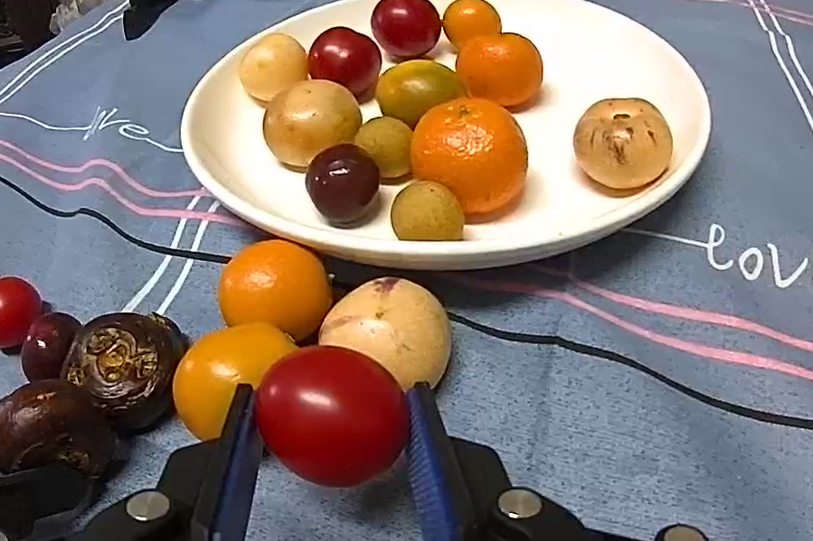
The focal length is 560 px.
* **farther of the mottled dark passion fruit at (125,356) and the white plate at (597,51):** white plate
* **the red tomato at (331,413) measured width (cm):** 3.1
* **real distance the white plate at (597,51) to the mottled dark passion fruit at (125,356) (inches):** 11.2
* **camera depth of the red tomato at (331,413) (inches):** 4.1
